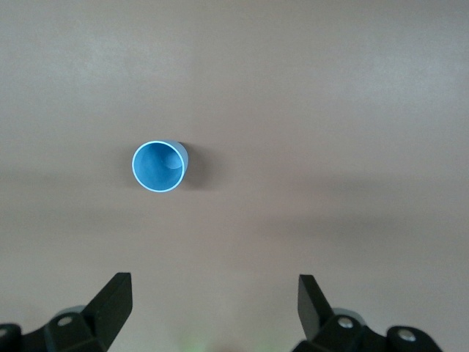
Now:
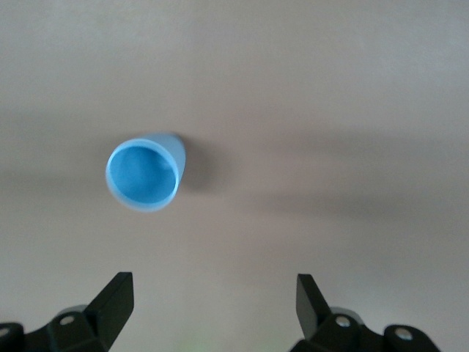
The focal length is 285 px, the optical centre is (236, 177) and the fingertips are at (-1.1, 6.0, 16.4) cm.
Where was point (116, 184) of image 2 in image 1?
[136, 173]
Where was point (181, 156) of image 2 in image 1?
[185, 155]
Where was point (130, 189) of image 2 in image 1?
[146, 177]
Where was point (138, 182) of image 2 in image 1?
[151, 174]
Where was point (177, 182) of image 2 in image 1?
[182, 174]
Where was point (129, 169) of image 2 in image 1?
[145, 164]
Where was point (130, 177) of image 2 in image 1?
[146, 170]
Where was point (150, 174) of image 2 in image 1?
[160, 170]
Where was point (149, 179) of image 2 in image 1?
[159, 173]
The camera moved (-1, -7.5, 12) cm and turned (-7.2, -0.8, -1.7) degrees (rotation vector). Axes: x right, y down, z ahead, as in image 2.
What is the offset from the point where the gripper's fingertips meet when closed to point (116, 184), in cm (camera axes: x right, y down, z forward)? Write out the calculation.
Match in image 1: (136, 173)
Lens distortion: small
Without the rotation = (136, 173) rotated by (7.2, 0.8, 1.7) degrees = (140, 134)
Disparity in y = 134 - 184 = -50 px
Pixels from centre = 134 - 177 = -43 px
Depth = (focal length × move down - pixels from centre × move ahead) / disparity = (285 × (-7.5) - (-43) × 12) / (-50) = (-2137.5 - (-516)) / (-50) = -1621.5 / (-50) = 32.4 cm
Right of the camera = (x - centre x) × depth / focal length = (116 - 236) × 32.4 / 285 = -13.6 cm
Down from the camera = (y - centre y) × depth / focal length = (184 - 177) × 32.4 / 285 = 0.8 cm
From the fingertips = (right, down, depth) - fingertips = (-13.6, 0.8, 32.4) - (-1.1, 6.0, 16.4) = (-12.5, -5.2, 16.0) cm
Between the fingers? no
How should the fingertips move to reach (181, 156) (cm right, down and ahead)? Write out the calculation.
Match in image 1: (185, 155)
Lens distortion: small
Without the rotation = (185, 155) rotated by (7.2, 0.8, 1.7) degrees = (189, 117)
Disparity in y = 117 - 156 = -39 px
Pixels from centre = 117 - 177 = -60 px
Depth = (focal length × move down - pixels from centre × move ahead) / disparity = (285 × (-7.5) - (-60) × 12) / (-39) = (-2137.5 - (-720)) / (-39) = -1417.5 / (-39) = 36.3 cm
Right of the camera = (x - centre x) × depth / focal length = (181 - 236) × 36.3 / 285 = -7.0 cm
Down from the camera = (y - centre y) × depth / focal length = (156 - 177) × 36.3 / 285 = -2.7 cm
From the fingertips = (right, down, depth) - fingertips = (-7.0, -2.7, 36.3) - (-1.1, 6.0, 16.4) = (-5.9, -8.7, 19.9) cm
Between the fingers? no
